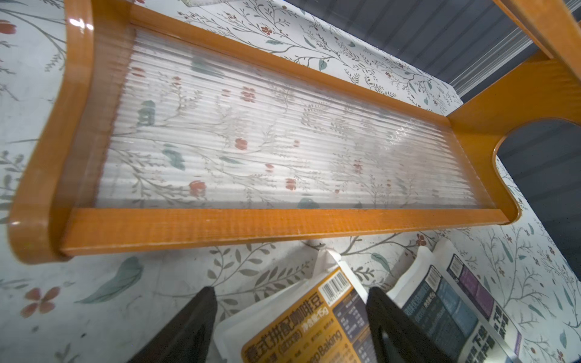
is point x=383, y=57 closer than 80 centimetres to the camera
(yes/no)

Yes.

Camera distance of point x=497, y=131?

Its depth is about 30.9 centimetres.

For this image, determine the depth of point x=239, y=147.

Depth: 17.8 centimetres.

